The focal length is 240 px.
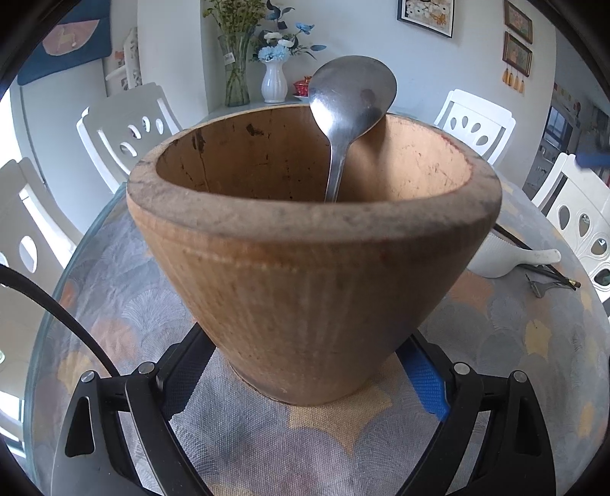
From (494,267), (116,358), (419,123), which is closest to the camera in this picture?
(419,123)

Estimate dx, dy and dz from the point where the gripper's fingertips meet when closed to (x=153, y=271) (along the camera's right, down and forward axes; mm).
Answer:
(-126, -21, 39)

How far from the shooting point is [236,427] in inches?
3.80

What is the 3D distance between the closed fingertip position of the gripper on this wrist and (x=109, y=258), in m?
0.20

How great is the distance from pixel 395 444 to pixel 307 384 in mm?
80

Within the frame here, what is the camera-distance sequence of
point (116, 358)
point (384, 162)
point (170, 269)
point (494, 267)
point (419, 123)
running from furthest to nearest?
point (494, 267)
point (116, 358)
point (384, 162)
point (419, 123)
point (170, 269)

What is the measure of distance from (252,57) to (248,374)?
3.054ft

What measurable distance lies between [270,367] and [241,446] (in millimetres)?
76

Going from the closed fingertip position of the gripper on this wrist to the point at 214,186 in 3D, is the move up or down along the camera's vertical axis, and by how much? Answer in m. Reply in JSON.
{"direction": "up", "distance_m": 0.060}

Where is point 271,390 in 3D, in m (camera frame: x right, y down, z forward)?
(-0.014, 0.060, 0.090)

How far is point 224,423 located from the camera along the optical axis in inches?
3.83

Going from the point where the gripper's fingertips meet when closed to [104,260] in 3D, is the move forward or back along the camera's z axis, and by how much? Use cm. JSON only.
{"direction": "forward", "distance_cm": 4.3}

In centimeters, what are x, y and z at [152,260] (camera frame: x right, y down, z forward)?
(-13.3, 0.5, 17.7)

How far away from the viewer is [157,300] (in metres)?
0.15

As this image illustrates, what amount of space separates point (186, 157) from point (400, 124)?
7.5 centimetres

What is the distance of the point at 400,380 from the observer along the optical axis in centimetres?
11.7

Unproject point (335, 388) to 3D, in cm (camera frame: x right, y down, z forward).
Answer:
(1.3, 5.5, 8.4)

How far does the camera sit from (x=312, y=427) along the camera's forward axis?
100 millimetres

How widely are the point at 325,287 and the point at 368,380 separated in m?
0.12

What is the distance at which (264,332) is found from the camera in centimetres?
4.4

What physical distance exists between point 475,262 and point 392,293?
0.21 metres

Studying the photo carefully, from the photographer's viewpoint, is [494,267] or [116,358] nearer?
[116,358]

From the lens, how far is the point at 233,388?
0.11 metres

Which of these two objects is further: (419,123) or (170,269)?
(419,123)

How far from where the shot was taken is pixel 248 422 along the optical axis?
10.0 cm

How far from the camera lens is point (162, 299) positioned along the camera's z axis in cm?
15.1

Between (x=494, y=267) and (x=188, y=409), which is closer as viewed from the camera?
(x=188, y=409)
